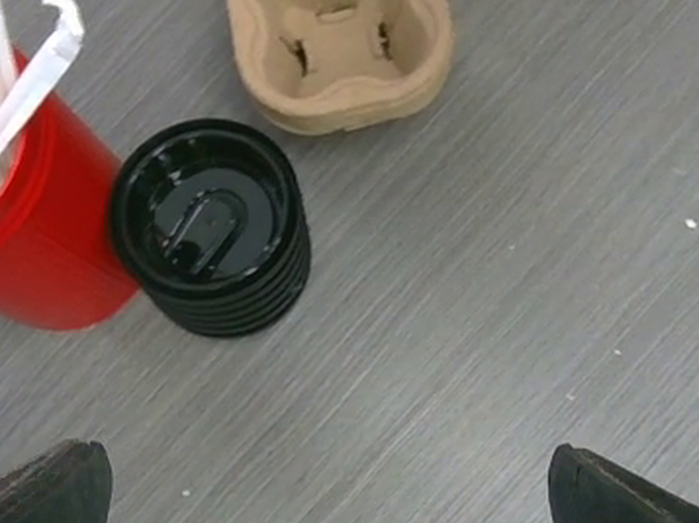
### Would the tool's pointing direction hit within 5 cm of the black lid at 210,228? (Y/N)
N

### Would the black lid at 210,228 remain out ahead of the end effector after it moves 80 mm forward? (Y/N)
Y

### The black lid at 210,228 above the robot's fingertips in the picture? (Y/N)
Y

